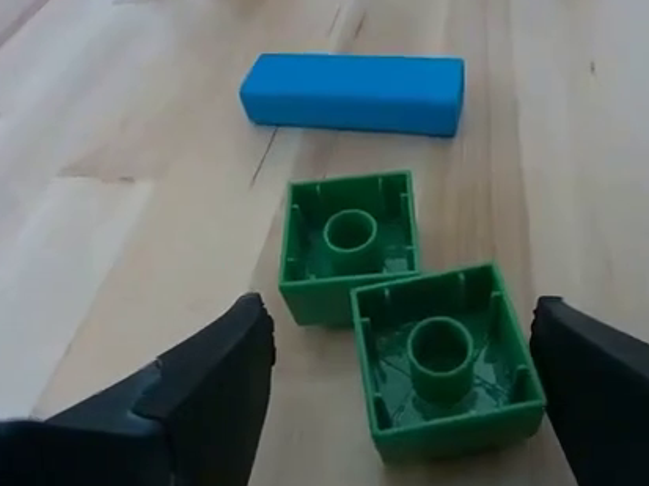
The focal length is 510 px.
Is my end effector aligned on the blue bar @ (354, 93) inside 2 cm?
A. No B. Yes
A

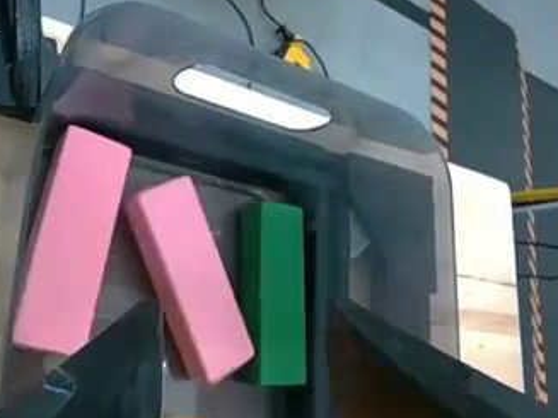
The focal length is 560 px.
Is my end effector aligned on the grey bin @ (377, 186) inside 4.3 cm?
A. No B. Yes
A

